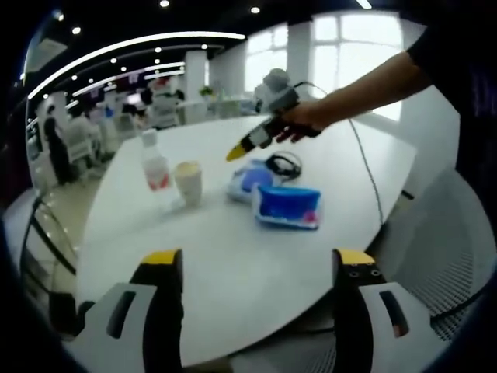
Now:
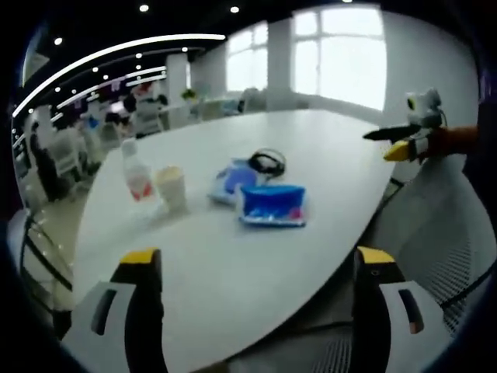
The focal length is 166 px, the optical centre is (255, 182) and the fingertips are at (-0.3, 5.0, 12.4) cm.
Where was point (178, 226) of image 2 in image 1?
[194, 220]
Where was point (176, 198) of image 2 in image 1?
[194, 192]
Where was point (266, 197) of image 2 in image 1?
[283, 198]
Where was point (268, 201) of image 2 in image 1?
[284, 202]
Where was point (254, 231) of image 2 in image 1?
[268, 231]
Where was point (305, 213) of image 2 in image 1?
[319, 216]
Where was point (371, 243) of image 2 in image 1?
[378, 251]
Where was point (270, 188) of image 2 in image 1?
[286, 189]
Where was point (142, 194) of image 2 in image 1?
[159, 185]
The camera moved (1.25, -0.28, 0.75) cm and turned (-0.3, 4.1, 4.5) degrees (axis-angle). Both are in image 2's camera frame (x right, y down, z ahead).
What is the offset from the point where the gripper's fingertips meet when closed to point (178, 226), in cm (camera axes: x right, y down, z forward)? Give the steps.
Same point in image 1: (194, 220)
Lens distortion: small
Without the rotation = (194, 220) rotated by (0.3, -4.1, -4.5) degrees = (184, 225)
Parallax in x = 184 - 178 = 6 px, too small to triangulate
Depth by eye ≈ 29.5 cm
Right of the camera ≈ -15.4 cm
Down from the camera ≈ 8.7 cm
Offset = (right, down, depth) - fingertips = (-15.4, 8.7, 29.5) - (-0.3, 5.0, 12.4) = (-15.1, 3.7, 17.1) cm
Between the fingers? no
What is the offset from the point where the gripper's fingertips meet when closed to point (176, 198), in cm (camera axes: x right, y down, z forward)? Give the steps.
Same point in image 1: (194, 192)
Lens distortion: small
Without the rotation = (194, 192) rotated by (0.3, -4.1, -4.5) degrees = (181, 197)
Parallax in x = 181 - 176 = 5 px, too small to triangulate
Depth by eye ≈ 31.6 cm
Right of the camera ≈ -16.5 cm
Down from the camera ≈ 3.3 cm
Offset = (right, down, depth) - fingertips = (-16.5, 3.3, 31.6) - (-0.3, 5.0, 12.4) = (-16.2, -1.7, 19.2) cm
Between the fingers? no
